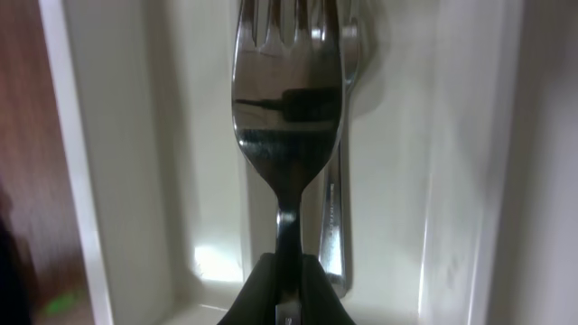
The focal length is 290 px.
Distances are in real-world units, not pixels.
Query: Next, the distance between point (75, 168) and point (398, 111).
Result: 187 mm.
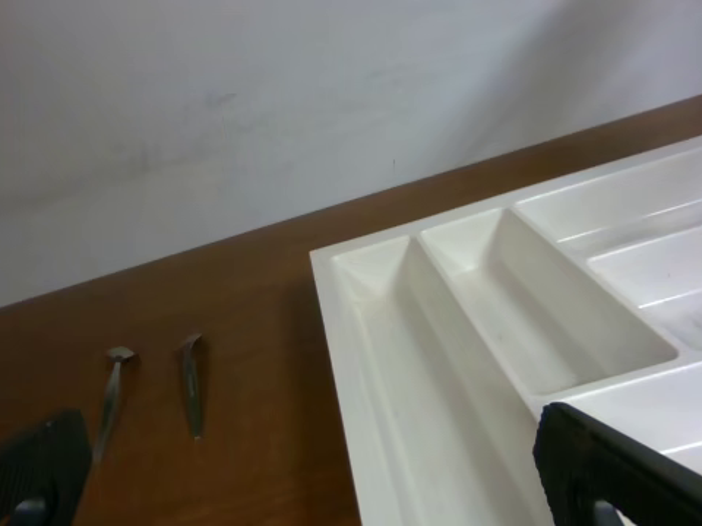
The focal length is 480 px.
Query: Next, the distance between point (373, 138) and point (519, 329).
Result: 336 mm.
